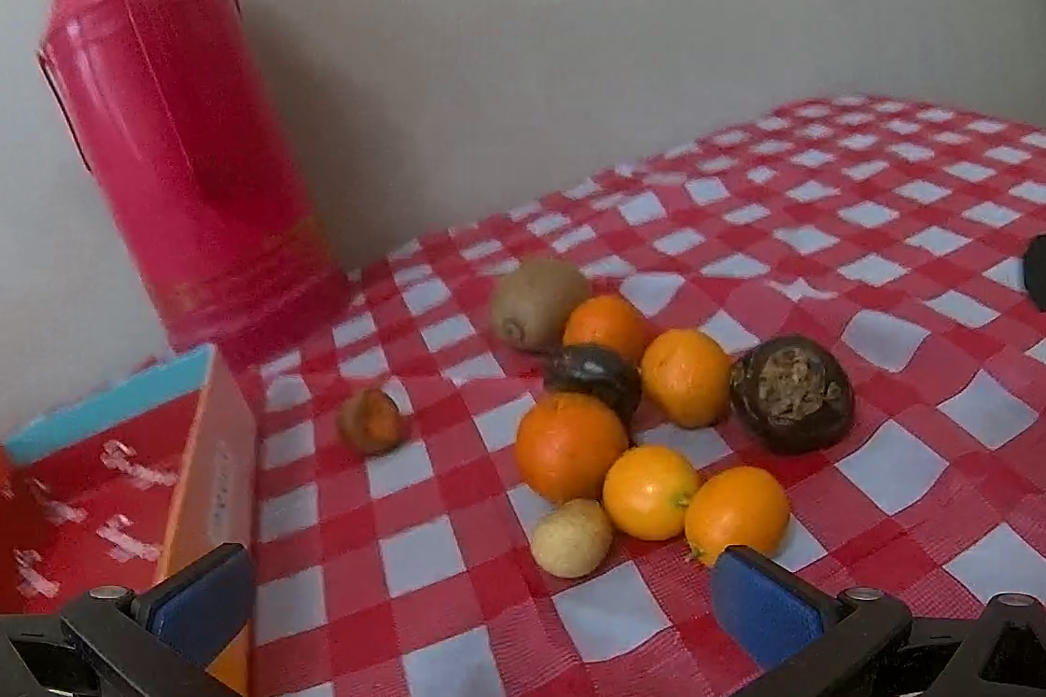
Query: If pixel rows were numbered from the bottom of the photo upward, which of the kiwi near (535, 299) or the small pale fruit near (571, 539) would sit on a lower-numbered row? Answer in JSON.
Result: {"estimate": "the small pale fruit"}
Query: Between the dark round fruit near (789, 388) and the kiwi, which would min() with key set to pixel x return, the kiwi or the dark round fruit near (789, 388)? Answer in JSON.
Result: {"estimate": "the kiwi"}
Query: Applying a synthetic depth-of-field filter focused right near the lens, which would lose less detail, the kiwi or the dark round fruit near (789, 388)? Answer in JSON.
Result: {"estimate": "the dark round fruit"}
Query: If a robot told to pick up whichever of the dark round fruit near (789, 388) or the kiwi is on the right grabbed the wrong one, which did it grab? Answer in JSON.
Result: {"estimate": "the kiwi"}
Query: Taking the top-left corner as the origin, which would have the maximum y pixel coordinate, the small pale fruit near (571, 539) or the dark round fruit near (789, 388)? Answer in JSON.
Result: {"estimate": "the small pale fruit"}
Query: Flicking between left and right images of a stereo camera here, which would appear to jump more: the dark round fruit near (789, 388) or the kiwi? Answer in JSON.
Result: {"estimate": "the dark round fruit"}
